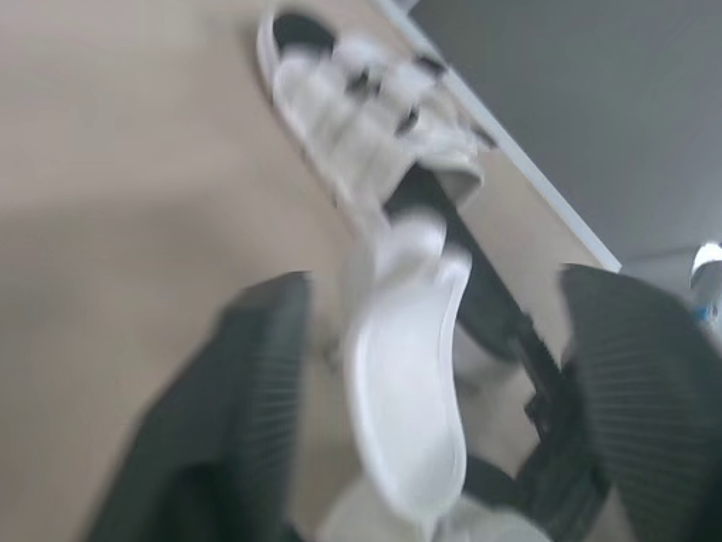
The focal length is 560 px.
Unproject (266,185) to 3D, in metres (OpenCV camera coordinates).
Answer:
(-0.047, -0.043, 0.286)

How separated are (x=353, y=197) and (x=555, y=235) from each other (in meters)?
0.35

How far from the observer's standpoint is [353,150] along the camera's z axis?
0.29 metres

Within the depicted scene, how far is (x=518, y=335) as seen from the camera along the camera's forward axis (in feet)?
0.89

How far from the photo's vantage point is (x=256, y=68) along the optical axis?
1.183 ft

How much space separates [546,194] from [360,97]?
390 millimetres

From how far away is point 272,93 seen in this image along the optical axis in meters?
0.33

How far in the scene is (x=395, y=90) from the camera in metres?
0.29

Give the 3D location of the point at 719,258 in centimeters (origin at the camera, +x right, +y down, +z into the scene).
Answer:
(18.5, -0.7, 27.8)

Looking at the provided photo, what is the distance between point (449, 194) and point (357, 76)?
0.267ft

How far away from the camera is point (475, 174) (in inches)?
12.10

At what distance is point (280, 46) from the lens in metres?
0.34

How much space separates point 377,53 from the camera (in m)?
0.31

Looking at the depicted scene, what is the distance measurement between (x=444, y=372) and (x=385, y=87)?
0.605ft

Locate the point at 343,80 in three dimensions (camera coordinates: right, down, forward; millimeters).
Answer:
(-9, -106, 310)

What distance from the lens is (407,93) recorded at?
0.29 metres

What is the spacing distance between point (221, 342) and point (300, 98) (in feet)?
0.86
